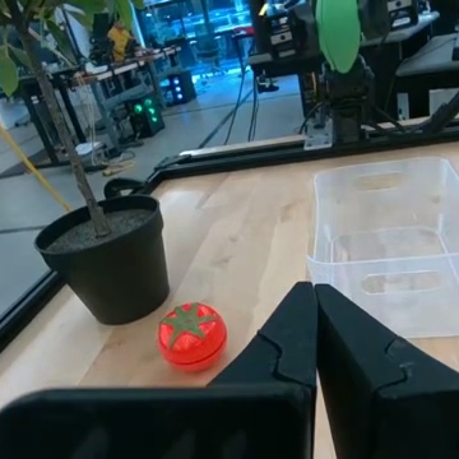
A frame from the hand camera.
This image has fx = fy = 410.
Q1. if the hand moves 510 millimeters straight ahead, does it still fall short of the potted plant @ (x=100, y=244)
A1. nope

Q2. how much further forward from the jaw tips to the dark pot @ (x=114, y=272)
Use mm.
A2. 243 millimeters

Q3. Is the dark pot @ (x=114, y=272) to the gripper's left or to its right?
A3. left

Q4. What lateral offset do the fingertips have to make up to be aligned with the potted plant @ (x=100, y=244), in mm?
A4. 166 millimeters left

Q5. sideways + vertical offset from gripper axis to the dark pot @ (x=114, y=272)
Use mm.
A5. 162 millimeters left, then 105 millimeters down

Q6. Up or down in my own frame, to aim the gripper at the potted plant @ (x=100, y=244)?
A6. down

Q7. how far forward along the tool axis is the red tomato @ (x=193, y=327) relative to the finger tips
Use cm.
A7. 18.4 centimeters

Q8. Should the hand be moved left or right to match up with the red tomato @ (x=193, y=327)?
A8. left

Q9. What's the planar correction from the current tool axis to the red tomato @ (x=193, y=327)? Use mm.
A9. 79 millimeters left, then 125 millimeters down

